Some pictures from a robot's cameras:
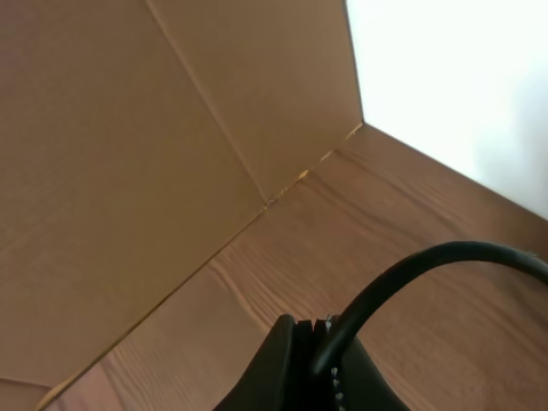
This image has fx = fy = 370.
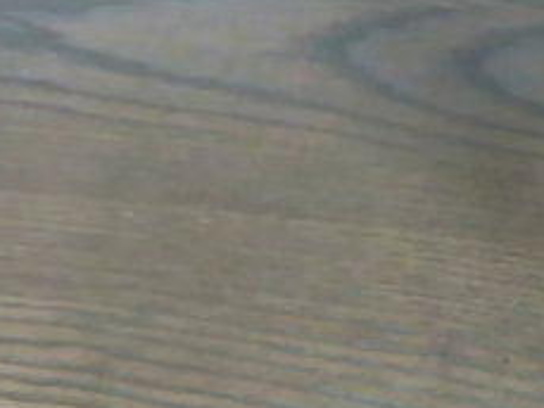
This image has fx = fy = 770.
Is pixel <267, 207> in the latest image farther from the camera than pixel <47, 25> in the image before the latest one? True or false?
true

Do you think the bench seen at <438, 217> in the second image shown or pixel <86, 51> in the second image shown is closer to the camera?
the bench seen at <438, 217> in the second image shown

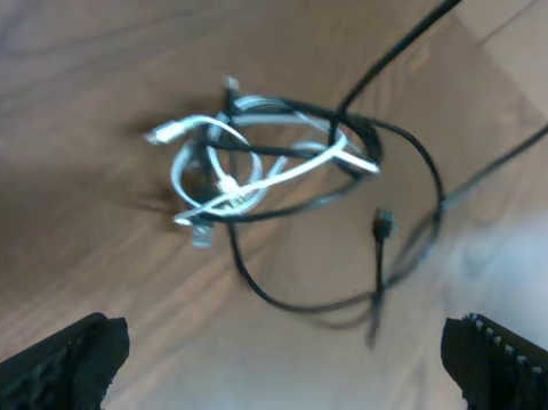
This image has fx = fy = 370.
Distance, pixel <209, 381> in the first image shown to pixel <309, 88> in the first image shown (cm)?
~41.2 cm

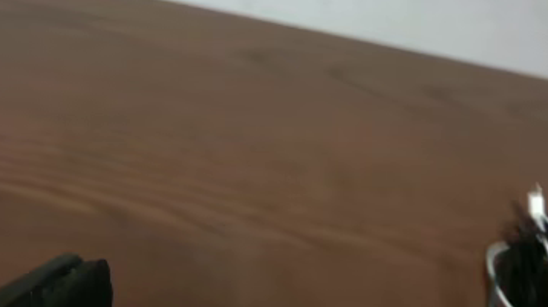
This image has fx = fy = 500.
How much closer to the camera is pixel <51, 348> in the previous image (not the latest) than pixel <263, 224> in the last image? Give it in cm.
26.2 cm

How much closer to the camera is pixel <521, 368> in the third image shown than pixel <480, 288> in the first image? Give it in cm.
35.7 cm

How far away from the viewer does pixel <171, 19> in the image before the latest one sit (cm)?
~36.5 cm

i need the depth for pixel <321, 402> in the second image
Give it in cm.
~41.7 cm

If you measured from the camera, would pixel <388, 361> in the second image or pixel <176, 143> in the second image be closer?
pixel <388, 361> in the second image

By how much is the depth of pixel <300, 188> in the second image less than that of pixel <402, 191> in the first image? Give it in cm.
7.9 cm

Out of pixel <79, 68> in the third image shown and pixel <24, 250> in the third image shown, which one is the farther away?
pixel <79, 68> in the third image shown

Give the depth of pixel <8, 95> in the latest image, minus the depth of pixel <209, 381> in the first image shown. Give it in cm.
-7.0 cm

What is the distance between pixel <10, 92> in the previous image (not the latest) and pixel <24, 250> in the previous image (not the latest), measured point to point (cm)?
~11.8 cm

